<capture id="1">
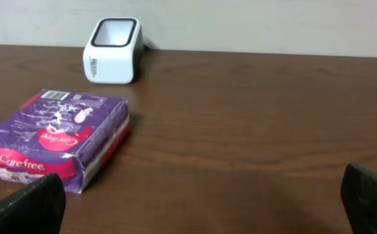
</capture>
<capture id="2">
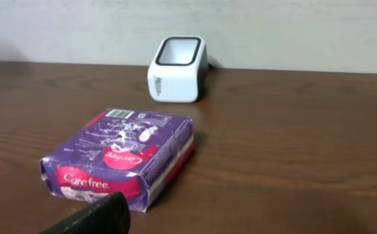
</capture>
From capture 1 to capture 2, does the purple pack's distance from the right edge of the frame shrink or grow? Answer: shrink
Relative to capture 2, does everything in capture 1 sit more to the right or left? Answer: left
